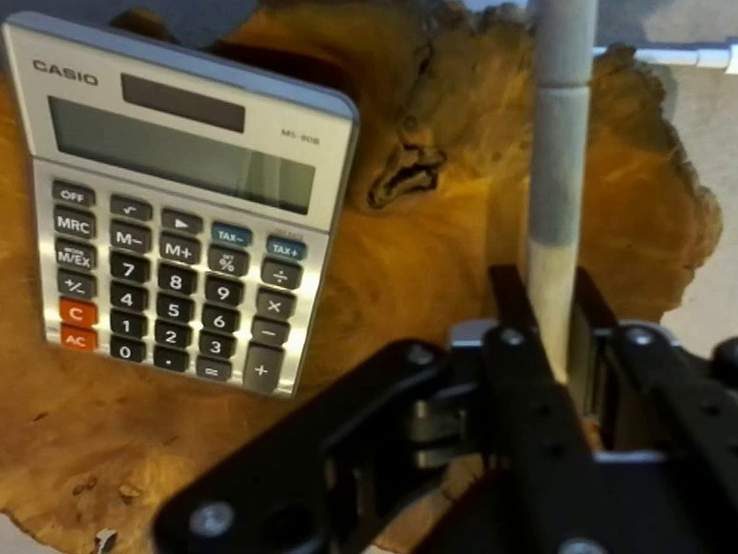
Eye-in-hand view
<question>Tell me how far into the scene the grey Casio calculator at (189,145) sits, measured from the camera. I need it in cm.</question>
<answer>19.9 centimetres</answer>
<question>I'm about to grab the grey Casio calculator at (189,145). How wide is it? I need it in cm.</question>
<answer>9.9 centimetres</answer>
